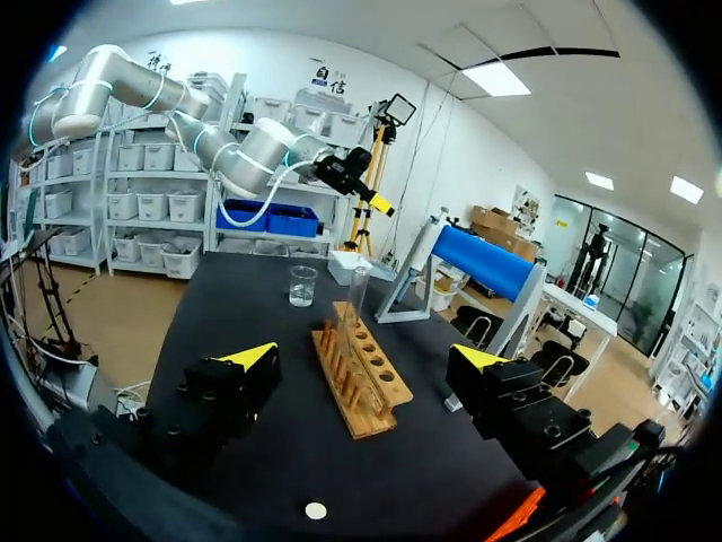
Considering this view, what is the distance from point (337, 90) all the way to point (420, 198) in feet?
5.442

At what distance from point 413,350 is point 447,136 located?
10.140 feet

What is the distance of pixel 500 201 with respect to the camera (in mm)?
3562

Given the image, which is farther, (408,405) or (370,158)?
(370,158)

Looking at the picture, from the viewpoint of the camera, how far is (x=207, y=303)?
1.496 ft

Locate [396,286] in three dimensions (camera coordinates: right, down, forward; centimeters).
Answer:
(7.1, 5.2, 54.9)

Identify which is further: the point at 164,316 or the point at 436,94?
the point at 436,94

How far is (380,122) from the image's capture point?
1687mm

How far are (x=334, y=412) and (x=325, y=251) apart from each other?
231.0 cm

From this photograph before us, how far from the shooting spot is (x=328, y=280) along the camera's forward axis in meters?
0.735

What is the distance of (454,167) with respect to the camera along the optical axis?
2.959m

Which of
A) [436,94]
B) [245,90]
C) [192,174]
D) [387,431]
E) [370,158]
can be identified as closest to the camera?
[387,431]

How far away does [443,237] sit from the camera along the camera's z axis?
0.475 m

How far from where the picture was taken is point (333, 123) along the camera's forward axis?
1.708 metres

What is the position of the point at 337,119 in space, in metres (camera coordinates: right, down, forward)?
(-0.231, -1.192, 1.697)

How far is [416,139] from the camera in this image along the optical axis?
101.59 inches

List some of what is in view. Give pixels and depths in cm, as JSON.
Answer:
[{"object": "rack", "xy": [361, 377], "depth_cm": 36.3}]

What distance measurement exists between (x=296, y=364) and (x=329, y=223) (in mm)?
2275
